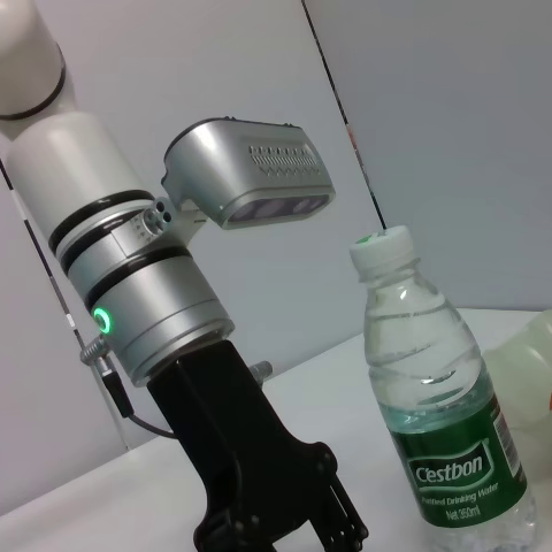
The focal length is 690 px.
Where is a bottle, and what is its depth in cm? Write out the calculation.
Pixel: (443, 401)
Opposite edges: (383, 417), (490, 378)
Apparent size = sqrt((490 - 383)^2 + (417 - 378)^2) = 114 px
Real size: about 5.7 cm
Distance from the camera = focal length * real size / apparent size = 690 * 5.7 / 114 = 34.5 cm
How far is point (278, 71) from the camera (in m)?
0.874
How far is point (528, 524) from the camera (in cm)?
35.5
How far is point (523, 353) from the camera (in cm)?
50.1
